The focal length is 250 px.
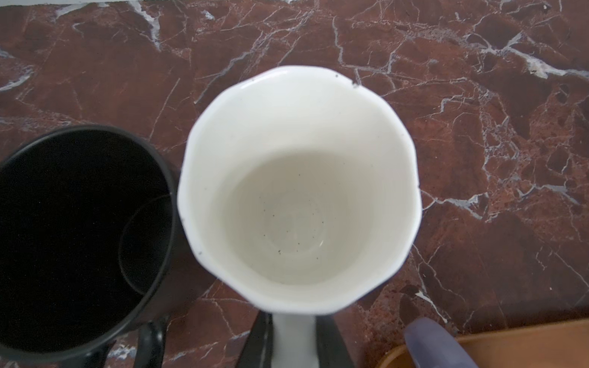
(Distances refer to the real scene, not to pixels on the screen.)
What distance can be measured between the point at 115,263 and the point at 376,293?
183 mm

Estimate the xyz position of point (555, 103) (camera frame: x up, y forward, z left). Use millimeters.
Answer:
(71, 236, -247)

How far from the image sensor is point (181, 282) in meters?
0.113

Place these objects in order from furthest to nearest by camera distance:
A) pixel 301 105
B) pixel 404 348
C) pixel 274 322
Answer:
pixel 404 348 → pixel 301 105 → pixel 274 322

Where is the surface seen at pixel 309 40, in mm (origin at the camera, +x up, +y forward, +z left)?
(130, 242, -15)

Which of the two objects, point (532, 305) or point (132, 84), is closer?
point (532, 305)

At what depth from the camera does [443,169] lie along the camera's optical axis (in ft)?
0.700

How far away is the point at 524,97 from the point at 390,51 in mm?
132

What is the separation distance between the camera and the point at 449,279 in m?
0.190

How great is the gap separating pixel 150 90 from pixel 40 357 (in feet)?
0.630

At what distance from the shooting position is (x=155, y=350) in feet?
0.501

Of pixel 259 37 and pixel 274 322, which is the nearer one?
pixel 274 322

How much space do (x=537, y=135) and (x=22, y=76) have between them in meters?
0.458

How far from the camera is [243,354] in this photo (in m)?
0.072

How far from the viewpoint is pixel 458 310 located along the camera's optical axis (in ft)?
0.606

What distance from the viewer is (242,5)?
0.819ft

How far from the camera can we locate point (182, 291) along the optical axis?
4.92 inches

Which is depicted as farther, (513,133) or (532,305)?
(513,133)

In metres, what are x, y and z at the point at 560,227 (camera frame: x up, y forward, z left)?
(-0.033, 0.205, -0.216)

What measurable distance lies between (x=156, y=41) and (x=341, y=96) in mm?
218

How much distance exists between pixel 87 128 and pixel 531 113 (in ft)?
1.097

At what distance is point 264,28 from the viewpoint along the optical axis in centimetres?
24.3

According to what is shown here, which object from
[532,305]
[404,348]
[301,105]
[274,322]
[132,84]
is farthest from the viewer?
[132,84]
